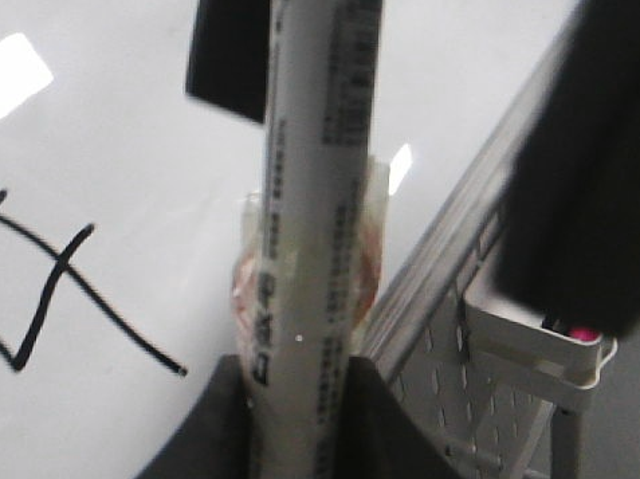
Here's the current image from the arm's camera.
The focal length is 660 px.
The range from the camera to the surface at 597,109 is 0.061 m.
The camera sees the surface at 81,298 at a depth of 0.209 m.
The distance from the camera to the surface at 183,61 exceeds that to the surface at 16,146 by 0.042 m.
From where the picture was taken, the surface at 311,255 is about 0.096 m away.
